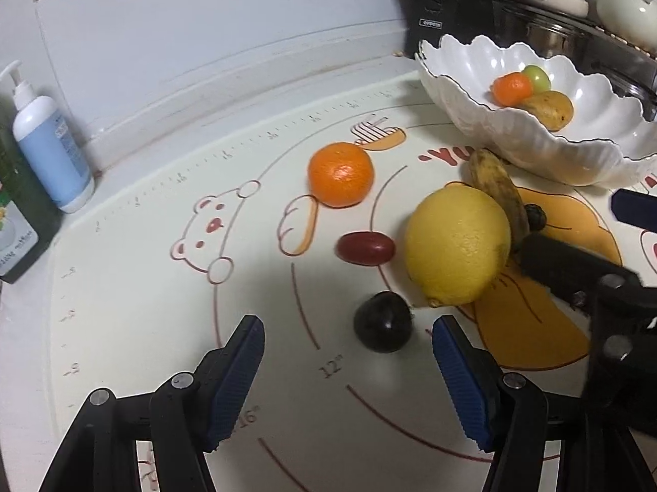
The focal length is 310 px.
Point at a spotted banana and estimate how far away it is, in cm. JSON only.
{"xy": [499, 188], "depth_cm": 18.3}
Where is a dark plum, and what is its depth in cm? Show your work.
Pixel: (383, 322)
Edges: (359, 341), (409, 307)
Span in the image = √((409 − 359)² + (341 − 307)²) = 60 px
Real span ≈ 2.8 cm
Depth = focal length × real span / span in the image = 310 × 2.8 / 60 = 14.5 cm
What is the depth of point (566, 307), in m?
0.15
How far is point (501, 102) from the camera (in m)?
0.29
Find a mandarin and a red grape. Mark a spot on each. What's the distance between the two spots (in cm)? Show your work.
Mandarin: at (341, 174), depth ≈ 19.3 cm
Red grape: at (365, 247), depth ≈ 17.3 cm
Difference in the image plane ≈ 4.8 cm
Depth difference = 19.3 − 17.3 = 2.0 cm
Straight-line distance = √(difference in the image plane² + depth difference²) = √(4.8² + 2.0²) = 5.2 cm
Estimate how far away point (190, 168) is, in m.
0.26
